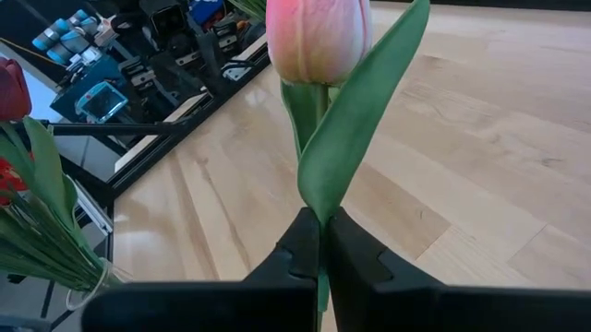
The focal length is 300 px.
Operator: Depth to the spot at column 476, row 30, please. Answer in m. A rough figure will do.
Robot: I'd estimate 0.42 metres.
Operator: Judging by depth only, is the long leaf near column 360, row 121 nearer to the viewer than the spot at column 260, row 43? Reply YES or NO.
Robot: YES.
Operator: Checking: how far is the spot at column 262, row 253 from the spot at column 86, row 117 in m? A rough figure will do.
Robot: Somewhere around 2.77 metres.
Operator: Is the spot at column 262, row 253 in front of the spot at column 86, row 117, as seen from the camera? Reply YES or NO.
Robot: YES.
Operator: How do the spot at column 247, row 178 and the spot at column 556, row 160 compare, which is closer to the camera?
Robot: It's the spot at column 556, row 160.
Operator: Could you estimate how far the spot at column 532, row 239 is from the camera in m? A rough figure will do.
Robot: The spot at column 532, row 239 sits about 0.25 metres away.
